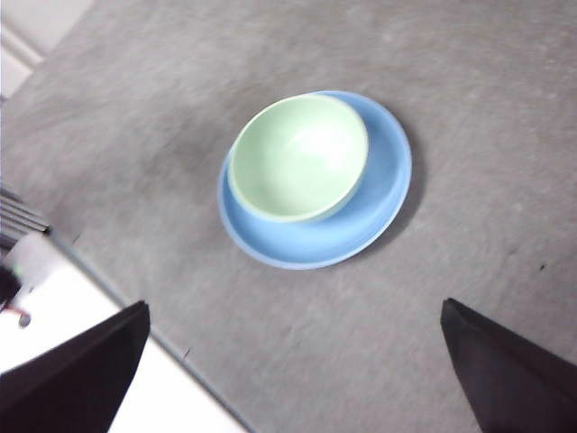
L/R offset to the blue plate near [315, 244]: 1.9 cm to the right
the blue plate near [315, 244] depth estimate: 39.4 cm
gripper lateral delta to the green bowl near [299, 153]: 0.4 cm to the right
